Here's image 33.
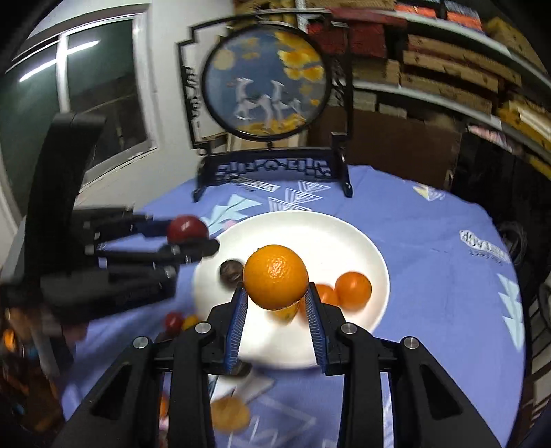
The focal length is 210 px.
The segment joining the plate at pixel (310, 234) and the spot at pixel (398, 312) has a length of 0.186m.
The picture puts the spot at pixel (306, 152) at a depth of 0.490m.
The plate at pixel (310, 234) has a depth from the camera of 0.347m.
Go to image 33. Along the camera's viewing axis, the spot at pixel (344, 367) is 0.061m out.
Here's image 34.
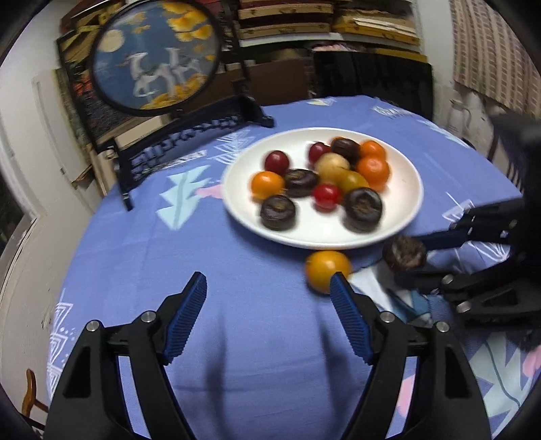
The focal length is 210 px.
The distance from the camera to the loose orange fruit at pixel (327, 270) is 0.151m.
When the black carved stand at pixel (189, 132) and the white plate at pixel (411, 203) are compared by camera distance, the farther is the black carved stand.
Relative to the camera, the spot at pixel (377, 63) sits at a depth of 0.924m.
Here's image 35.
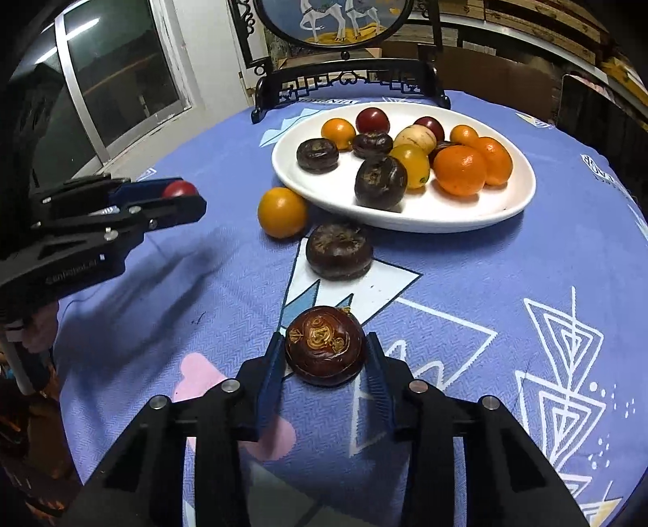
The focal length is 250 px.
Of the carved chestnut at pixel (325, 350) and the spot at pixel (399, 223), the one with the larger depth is the spot at pixel (399, 223).
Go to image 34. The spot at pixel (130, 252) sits 0.247m from the camera.
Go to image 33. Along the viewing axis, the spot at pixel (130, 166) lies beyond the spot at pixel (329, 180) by 0.497m.
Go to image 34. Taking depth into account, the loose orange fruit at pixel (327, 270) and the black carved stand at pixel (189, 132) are 0.425m apart.
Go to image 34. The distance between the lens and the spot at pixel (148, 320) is 0.069m.
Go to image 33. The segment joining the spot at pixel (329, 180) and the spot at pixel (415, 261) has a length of 0.319m.
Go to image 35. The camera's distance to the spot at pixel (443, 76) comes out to 0.757m.
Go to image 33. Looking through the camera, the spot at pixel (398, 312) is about 0.231m away.
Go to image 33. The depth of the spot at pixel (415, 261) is 0.292m.
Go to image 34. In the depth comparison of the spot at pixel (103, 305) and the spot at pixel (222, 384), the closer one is the spot at pixel (222, 384).
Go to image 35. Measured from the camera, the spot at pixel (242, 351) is 0.134m away.
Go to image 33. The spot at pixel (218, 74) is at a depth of 0.375m.
